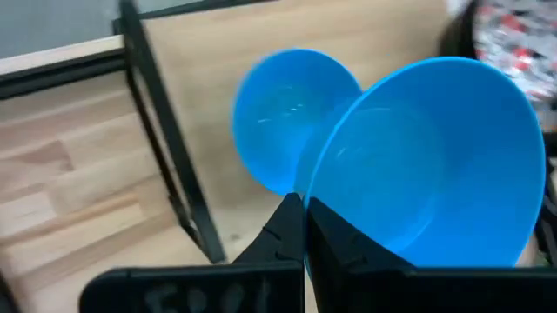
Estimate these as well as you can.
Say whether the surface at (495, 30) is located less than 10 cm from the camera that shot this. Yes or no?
no
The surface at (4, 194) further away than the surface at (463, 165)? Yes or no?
yes
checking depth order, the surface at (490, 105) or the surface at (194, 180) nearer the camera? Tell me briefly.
The surface at (490, 105), I think.
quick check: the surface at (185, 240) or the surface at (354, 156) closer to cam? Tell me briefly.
The surface at (354, 156) is in front.
